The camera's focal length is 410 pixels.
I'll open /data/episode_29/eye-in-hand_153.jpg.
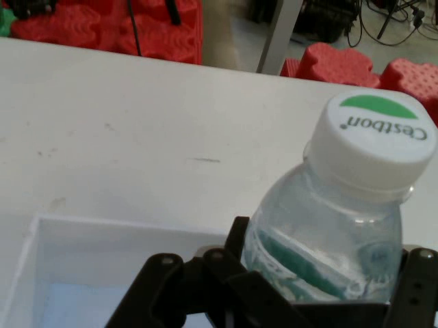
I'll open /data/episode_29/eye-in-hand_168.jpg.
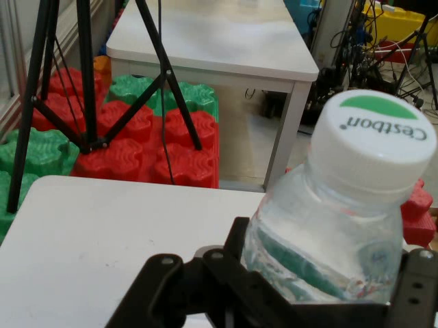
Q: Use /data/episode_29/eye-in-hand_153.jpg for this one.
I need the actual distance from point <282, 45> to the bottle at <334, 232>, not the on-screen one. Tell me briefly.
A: About 40.8 inches apart.
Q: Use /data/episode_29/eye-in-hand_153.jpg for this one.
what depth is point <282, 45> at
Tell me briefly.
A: I'd estimate 43.8 inches.
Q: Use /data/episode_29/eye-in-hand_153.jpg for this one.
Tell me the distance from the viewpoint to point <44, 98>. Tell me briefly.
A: That's 16.8 inches.
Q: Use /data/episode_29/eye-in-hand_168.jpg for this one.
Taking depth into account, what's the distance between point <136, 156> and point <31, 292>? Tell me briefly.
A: Best guess: 15.3 inches.
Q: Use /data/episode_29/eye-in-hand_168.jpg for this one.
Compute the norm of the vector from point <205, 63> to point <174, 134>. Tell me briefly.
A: Roughly 11.5 inches in a straight line.
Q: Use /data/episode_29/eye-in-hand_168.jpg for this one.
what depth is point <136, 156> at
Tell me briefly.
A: Looks like 33.5 inches.
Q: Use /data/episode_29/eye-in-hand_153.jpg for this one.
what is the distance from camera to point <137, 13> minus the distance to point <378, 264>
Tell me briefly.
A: 22.6 inches more distance.
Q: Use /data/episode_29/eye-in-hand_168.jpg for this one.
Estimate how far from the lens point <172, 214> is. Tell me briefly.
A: About 25.5 inches.
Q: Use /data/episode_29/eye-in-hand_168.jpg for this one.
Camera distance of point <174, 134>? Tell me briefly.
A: Maybe 36.5 inches.
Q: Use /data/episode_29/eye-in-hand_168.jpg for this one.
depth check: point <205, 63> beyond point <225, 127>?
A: Nope
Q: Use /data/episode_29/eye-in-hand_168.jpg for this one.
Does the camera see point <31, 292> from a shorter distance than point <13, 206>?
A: Yep
